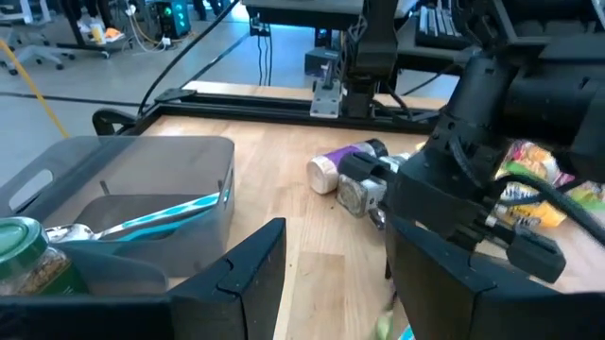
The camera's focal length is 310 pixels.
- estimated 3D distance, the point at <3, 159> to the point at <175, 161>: 231.3 centimetres
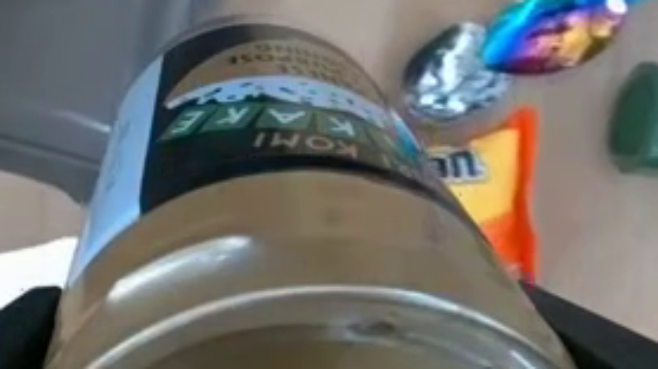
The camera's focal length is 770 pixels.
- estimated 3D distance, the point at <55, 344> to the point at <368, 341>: 3.1 centimetres
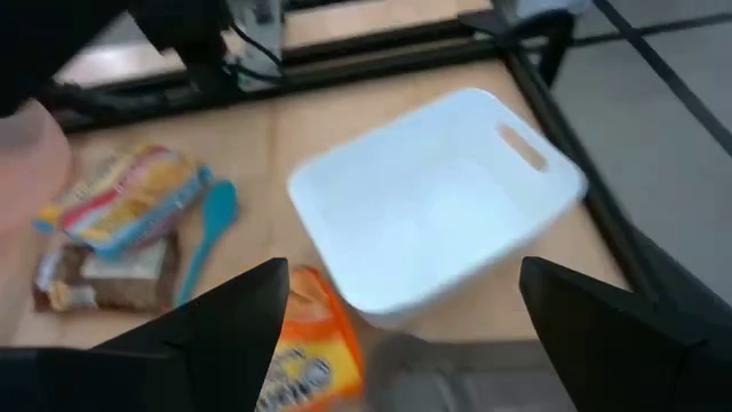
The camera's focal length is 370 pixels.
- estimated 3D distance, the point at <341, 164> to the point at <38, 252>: 33.7 centimetres
